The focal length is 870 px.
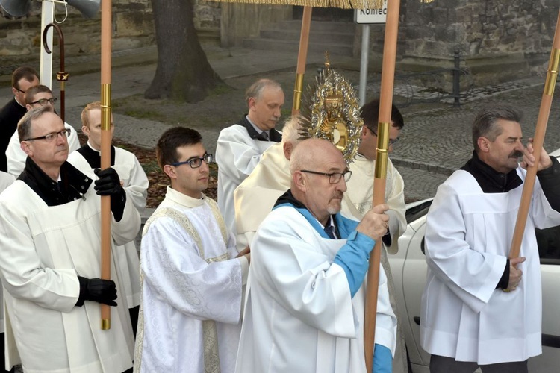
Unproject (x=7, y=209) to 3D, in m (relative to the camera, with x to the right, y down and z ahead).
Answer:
(-1.28, 0.11, 4.07)

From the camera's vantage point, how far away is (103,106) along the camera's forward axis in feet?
13.1

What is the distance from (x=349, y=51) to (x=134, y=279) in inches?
510

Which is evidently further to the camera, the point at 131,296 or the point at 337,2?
the point at 131,296

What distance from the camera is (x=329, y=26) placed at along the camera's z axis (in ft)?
60.3

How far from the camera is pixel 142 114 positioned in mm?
14078

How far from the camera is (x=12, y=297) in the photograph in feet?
14.2

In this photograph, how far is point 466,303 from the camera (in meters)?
4.27

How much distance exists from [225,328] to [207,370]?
226 millimetres

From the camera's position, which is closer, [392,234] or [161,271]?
[161,271]

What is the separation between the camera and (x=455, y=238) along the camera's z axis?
4195 mm

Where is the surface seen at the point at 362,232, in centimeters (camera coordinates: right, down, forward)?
(31, 17, 332)

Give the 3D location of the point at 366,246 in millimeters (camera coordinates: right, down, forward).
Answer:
(325, 227, 3289)

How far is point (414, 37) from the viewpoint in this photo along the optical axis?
626 inches

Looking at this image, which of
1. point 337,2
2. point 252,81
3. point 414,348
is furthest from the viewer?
point 252,81

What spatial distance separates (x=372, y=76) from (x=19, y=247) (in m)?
12.1

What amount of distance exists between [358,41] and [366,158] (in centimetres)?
1285

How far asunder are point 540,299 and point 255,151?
2.19 meters

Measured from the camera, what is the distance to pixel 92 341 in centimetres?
424

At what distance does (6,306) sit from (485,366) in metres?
2.45

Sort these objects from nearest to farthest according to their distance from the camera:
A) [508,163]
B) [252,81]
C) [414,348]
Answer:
1. [508,163]
2. [414,348]
3. [252,81]

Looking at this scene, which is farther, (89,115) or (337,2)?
(89,115)

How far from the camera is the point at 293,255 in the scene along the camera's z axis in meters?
3.32
